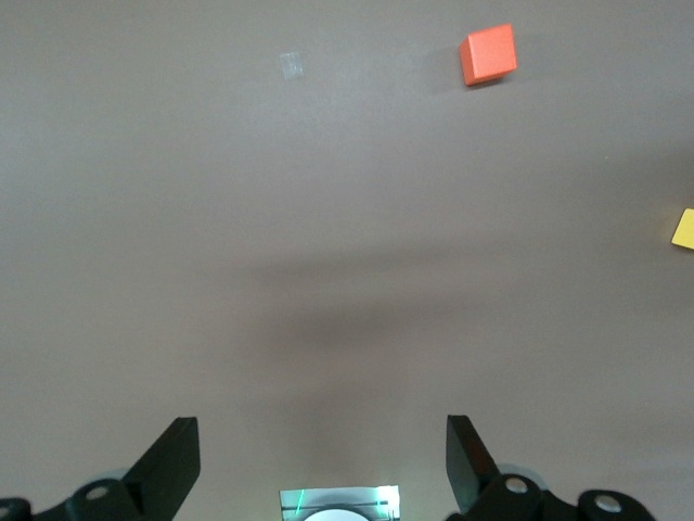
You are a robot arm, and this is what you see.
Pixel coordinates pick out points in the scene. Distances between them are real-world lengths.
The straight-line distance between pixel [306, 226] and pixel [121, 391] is 382 mm.
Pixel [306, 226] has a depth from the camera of 567 mm.
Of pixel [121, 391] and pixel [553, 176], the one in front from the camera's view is pixel [553, 176].
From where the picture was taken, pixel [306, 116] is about 534 mm away.
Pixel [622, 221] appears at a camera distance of 555 mm.
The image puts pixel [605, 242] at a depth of 562 mm.
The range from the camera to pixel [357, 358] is 609 mm.
